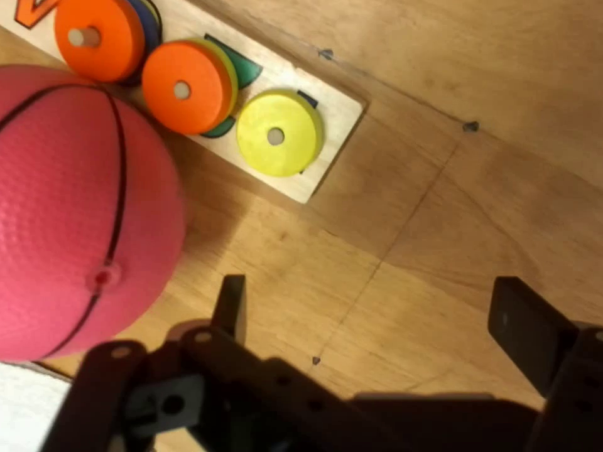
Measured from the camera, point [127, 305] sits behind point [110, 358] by 6.9 cm.
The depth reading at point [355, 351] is 26.0 cm.
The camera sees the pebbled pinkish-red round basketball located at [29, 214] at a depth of 13.7 cm.
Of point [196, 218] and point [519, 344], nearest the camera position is point [519, 344].
